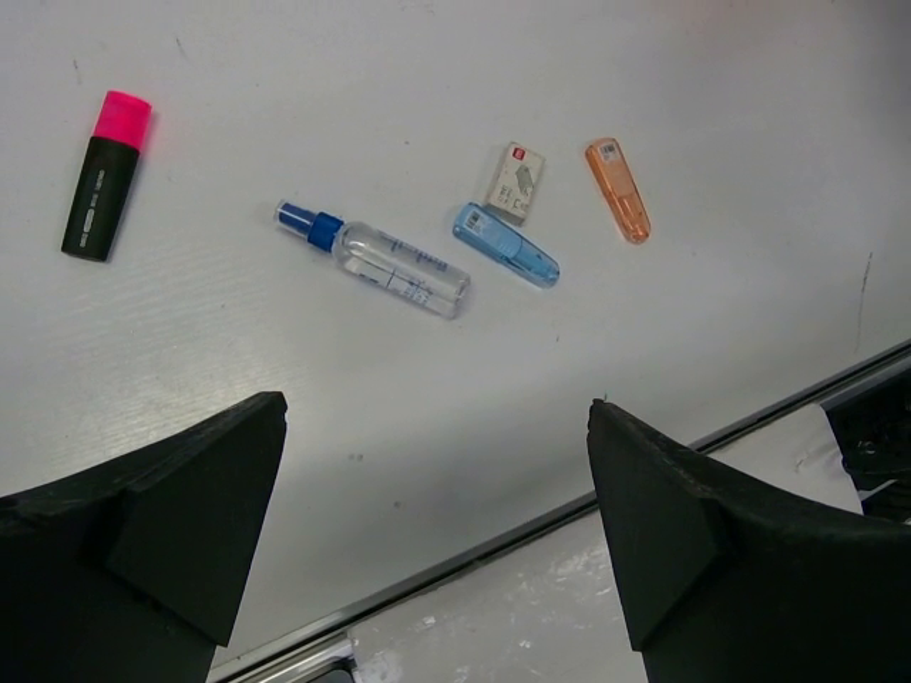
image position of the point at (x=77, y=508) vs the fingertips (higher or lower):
Lower
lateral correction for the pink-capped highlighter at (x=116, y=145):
Left
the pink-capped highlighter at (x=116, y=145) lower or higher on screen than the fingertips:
Higher
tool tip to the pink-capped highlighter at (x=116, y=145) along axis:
21.8 cm
